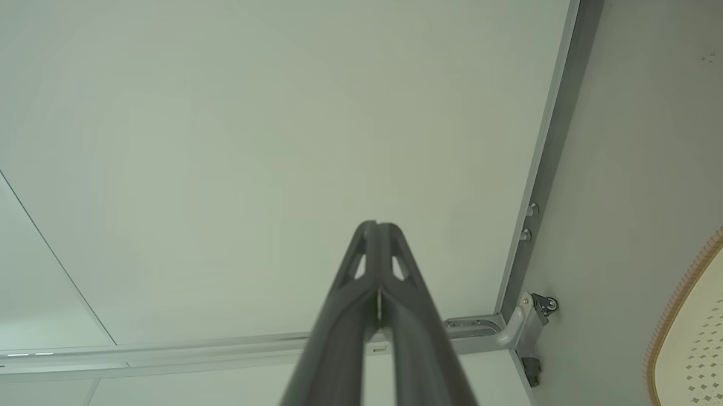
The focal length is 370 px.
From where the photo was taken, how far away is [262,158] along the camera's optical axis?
2.691ft

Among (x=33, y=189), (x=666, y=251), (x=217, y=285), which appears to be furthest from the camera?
(x=217, y=285)

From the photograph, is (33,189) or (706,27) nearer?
(706,27)

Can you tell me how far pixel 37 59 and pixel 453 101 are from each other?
0.81 metres

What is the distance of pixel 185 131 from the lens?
0.78 m

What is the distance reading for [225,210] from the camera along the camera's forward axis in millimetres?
887

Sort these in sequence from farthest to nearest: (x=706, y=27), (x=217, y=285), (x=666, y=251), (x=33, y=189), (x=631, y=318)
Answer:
(x=217, y=285)
(x=33, y=189)
(x=631, y=318)
(x=666, y=251)
(x=706, y=27)

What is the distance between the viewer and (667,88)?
571mm

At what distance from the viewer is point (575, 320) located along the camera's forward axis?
2.768 ft

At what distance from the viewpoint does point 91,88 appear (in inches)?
28.23

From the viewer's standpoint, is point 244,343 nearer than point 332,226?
No

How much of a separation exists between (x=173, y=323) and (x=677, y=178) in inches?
50.67

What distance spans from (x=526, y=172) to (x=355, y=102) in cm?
44.6

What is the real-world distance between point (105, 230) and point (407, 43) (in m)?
0.84

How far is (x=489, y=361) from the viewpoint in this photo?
1.02 m

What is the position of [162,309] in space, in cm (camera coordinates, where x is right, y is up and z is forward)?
(-59.5, -31.9, 106.5)

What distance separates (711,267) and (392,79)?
0.59 m

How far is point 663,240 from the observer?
0.59 m

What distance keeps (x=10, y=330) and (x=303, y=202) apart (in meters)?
1.03

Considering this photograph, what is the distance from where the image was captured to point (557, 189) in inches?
35.69

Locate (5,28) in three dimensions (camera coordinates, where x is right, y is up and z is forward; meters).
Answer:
(-0.641, 0.316, 0.650)

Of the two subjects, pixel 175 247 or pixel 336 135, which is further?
pixel 175 247

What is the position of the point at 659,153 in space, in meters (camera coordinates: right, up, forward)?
(0.501, 0.084, 0.593)
